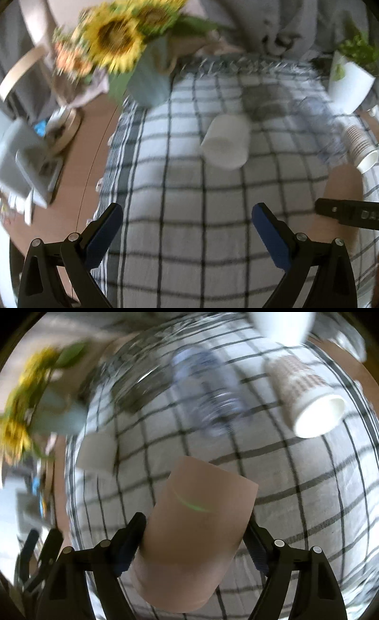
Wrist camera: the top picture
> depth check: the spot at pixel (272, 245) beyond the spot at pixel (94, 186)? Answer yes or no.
No
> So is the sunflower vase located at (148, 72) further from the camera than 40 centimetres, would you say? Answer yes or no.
No
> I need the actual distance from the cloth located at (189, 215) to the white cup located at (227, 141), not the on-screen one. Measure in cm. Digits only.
11.5
